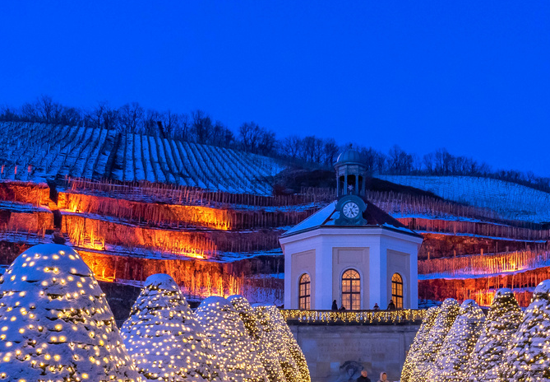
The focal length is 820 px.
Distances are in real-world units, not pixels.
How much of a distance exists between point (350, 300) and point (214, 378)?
94.2 feet

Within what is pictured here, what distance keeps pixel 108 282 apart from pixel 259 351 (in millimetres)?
32493

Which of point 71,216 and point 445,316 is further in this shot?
point 71,216

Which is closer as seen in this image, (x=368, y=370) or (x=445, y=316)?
(x=445, y=316)

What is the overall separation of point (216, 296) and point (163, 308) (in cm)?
467

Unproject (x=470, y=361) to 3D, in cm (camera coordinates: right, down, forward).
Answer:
(393, 341, 1605)

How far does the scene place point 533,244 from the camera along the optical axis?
61.6 meters

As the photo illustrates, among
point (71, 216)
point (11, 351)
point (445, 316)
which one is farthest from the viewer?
point (71, 216)

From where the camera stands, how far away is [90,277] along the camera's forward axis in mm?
8181

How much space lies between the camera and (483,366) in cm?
1531

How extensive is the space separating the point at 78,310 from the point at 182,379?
4.59m

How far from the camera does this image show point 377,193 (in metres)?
71.1

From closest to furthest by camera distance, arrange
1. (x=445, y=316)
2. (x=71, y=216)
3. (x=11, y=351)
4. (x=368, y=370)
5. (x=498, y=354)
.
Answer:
1. (x=11, y=351)
2. (x=498, y=354)
3. (x=445, y=316)
4. (x=368, y=370)
5. (x=71, y=216)

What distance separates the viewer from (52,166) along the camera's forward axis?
64.3 m

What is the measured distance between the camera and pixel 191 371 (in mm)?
12376

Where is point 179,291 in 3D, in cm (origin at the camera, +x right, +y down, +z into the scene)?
(-156, 168, 1373)

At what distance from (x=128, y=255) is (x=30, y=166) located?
487 inches

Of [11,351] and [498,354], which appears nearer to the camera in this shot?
[11,351]

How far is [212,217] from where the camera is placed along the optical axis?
6044 centimetres

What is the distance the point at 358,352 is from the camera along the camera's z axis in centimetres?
3574

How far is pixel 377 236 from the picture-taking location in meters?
40.6

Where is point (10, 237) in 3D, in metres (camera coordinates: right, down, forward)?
(-15.66, 2.89, 50.79)

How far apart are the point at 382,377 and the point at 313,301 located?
1908cm
